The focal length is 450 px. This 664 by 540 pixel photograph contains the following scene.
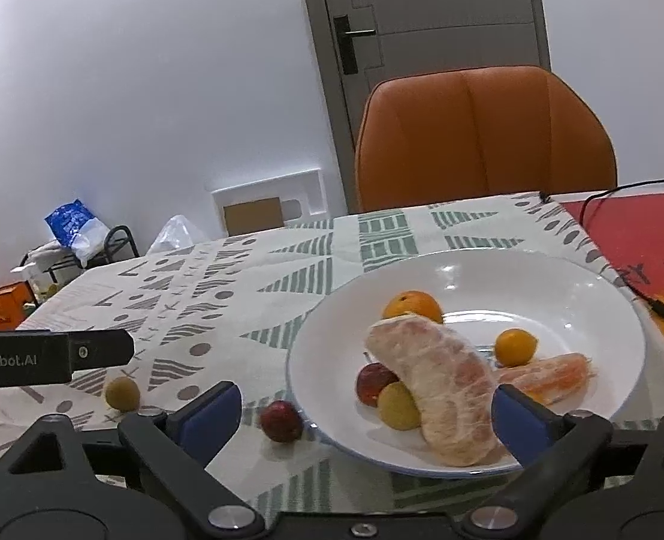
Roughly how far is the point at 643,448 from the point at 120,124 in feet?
6.804

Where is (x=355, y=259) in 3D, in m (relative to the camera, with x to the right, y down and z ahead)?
(0.023, -0.010, 0.442)

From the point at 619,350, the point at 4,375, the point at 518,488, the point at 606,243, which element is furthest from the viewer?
the point at 606,243

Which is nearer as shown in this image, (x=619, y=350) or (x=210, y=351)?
(x=619, y=350)

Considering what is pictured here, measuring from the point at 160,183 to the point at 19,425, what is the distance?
1.703m

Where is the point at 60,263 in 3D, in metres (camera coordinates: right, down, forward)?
(-1.329, -0.038, 1.901)

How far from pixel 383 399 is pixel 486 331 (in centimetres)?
10.1

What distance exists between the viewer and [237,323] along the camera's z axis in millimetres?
374

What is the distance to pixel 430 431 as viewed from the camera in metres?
0.200

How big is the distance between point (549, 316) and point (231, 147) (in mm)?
1681

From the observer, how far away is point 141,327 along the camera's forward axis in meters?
0.415

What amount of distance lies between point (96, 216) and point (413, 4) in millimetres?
1686

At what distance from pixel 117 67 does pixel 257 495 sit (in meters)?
1.952

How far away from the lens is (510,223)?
17.59 inches

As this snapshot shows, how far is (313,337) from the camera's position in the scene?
0.281 metres

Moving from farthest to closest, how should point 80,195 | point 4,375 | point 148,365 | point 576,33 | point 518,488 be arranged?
point 80,195, point 576,33, point 148,365, point 4,375, point 518,488

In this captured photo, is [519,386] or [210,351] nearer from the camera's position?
[519,386]

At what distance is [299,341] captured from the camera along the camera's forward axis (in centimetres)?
27.2

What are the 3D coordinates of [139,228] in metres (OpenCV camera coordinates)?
(-0.899, -0.193, 1.947)

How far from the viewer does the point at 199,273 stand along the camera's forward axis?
19.91 inches

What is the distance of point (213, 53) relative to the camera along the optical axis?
5.248 feet

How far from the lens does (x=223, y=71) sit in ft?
5.350

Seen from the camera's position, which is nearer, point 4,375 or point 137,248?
point 4,375
